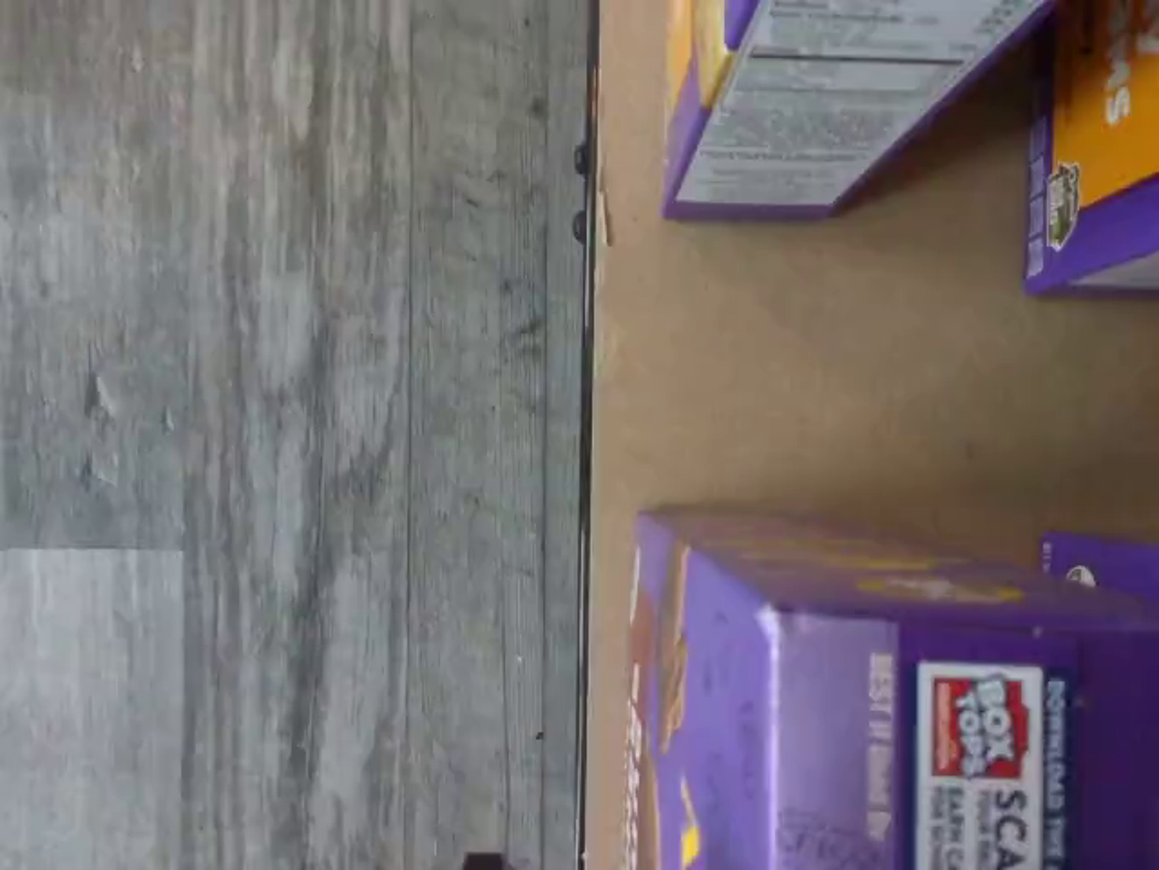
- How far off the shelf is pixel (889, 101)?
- 4.2 inches.
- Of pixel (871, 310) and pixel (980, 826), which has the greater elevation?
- Pixel (980, 826).
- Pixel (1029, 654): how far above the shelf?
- 8.0 inches.
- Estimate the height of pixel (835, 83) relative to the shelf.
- 4.5 inches.
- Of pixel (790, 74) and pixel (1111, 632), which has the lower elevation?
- Pixel (790, 74).
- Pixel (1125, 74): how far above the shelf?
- 2.3 inches.
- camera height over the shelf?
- 12.4 inches.
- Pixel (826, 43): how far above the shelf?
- 5.3 inches.
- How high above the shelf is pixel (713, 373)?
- 0.0 inches.
